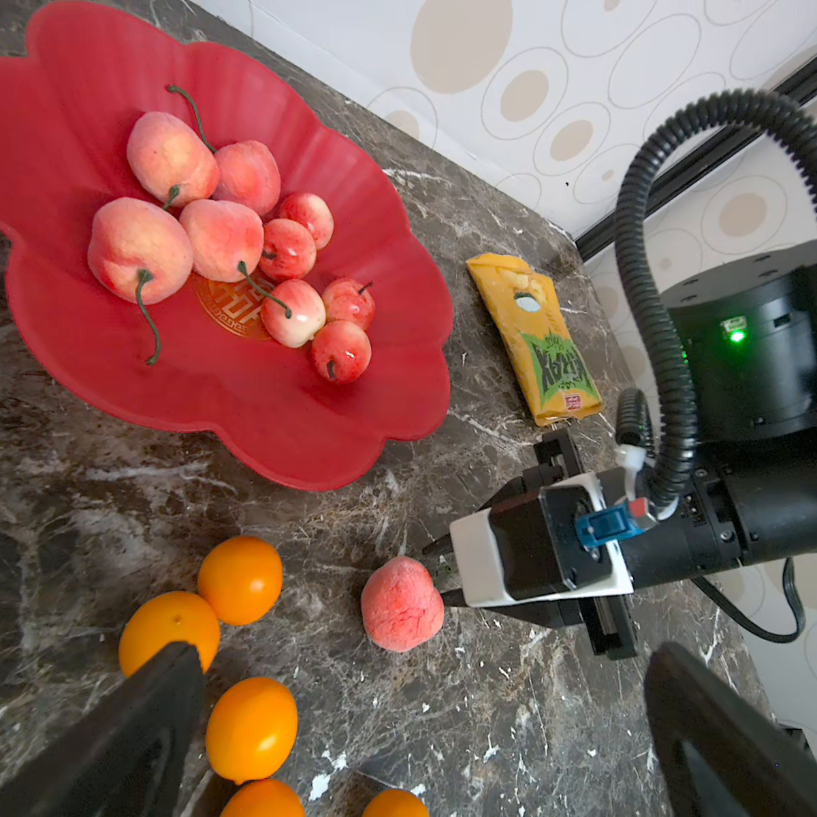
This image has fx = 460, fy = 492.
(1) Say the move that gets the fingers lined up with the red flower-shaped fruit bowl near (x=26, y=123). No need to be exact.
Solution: 6 in left and 4 in up, roughly.
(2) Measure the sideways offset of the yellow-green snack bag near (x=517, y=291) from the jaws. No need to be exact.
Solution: 4 in right, roughly.
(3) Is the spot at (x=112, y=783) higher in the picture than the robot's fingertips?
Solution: No.
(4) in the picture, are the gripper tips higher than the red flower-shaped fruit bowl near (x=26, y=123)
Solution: No.
